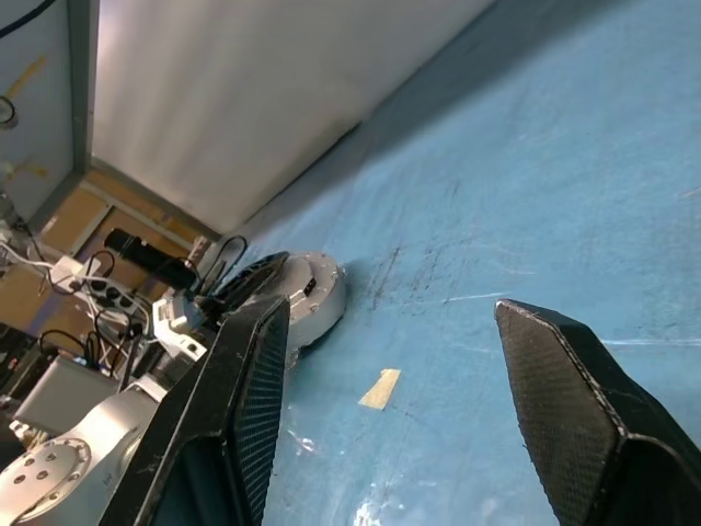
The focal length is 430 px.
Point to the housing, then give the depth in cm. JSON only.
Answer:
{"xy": [312, 300], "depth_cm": 31.9}

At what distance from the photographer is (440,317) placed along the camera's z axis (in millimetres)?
237

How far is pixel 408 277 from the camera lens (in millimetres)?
288

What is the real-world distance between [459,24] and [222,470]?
531 millimetres

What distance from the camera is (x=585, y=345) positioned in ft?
0.241

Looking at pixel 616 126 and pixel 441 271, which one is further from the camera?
pixel 441 271

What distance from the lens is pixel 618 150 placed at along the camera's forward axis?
0.646 feet

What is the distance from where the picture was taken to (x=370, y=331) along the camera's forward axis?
0.288 meters

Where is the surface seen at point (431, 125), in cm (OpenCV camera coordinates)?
(8.3, -13.5, 40.8)

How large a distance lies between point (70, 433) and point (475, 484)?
0.809 ft

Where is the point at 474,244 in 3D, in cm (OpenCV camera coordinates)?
(7.6, -1.3, 24.9)

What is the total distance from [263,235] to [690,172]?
67.8 cm

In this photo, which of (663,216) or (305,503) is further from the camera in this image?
(305,503)

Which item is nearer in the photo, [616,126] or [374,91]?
[616,126]

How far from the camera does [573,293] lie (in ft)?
0.577

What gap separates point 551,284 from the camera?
0.614ft

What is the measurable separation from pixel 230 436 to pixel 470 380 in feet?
0.513

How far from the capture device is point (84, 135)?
86.1cm
